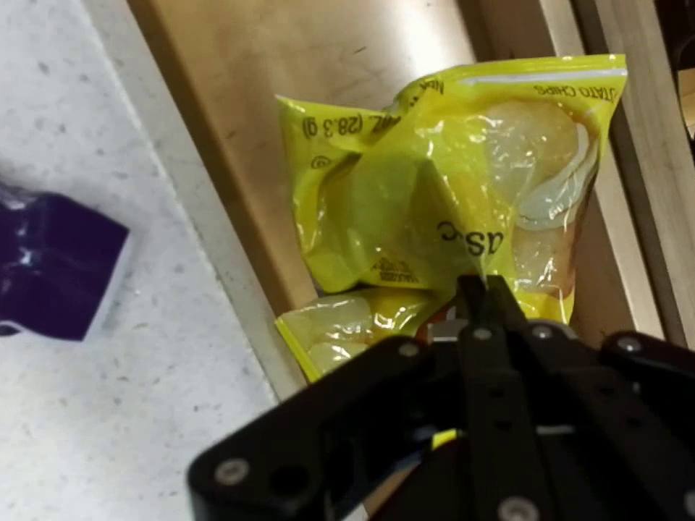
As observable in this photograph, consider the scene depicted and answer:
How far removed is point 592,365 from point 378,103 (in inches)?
9.56

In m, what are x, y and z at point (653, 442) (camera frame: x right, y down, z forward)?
(0.049, 0.029, 0.081)

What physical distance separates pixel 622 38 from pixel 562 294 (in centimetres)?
10.1

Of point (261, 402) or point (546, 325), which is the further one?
point (261, 402)

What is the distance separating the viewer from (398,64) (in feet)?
1.024

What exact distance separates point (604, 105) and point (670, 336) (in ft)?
0.410

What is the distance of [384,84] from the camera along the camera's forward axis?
31.6 centimetres

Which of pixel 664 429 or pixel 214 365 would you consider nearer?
pixel 664 429

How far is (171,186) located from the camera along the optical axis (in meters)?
0.164

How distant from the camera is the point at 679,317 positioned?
21.8 centimetres

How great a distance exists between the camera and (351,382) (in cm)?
10.9

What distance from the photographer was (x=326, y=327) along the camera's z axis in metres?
0.178

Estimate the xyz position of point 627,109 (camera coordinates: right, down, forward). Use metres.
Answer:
(0.108, -0.059, 0.199)

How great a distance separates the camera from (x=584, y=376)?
10.0cm

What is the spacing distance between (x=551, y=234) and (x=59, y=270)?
14.4 centimetres

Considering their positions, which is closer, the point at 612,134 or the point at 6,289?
the point at 6,289

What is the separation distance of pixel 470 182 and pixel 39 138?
126 mm

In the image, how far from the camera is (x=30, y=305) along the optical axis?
0.148m

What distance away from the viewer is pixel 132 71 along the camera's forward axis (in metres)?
0.163

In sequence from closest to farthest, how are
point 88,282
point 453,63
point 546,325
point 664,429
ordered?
point 664,429 < point 546,325 < point 88,282 < point 453,63

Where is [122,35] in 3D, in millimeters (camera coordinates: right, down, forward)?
(-67, -68, 164)

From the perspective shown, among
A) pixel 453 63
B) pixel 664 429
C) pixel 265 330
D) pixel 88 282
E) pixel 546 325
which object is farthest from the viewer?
pixel 453 63

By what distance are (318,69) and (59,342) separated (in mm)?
210
